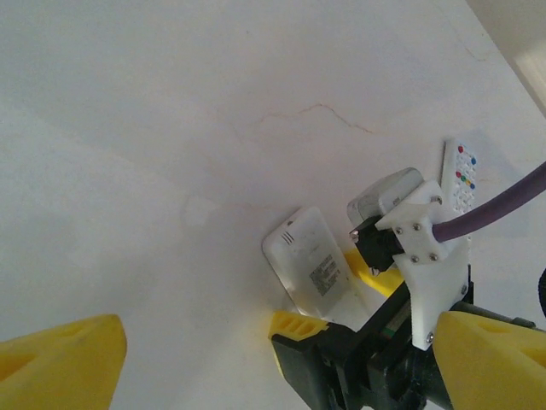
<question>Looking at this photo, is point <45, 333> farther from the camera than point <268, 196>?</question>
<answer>no</answer>
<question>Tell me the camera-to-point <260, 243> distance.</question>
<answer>24.0cm</answer>
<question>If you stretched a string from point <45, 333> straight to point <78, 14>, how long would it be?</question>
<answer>18.1cm</answer>
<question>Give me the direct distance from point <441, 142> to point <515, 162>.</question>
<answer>20.8cm</answer>
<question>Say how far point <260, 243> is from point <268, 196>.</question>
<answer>3.5cm</answer>
